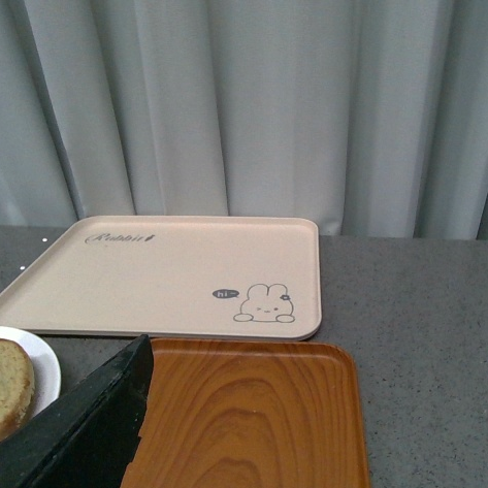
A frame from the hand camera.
Before approaching the plate at pixel (42, 355), the arm must first move 9.0 inches to the left and 7.9 inches down.
Measured at the fingertips, my distance to the orange-brown tray at pixel (246, 418) is 11.1 inches.
Looking down the gripper's axis, the fingertips are behind the plate at pixel (42, 355) by 8.0 inches.
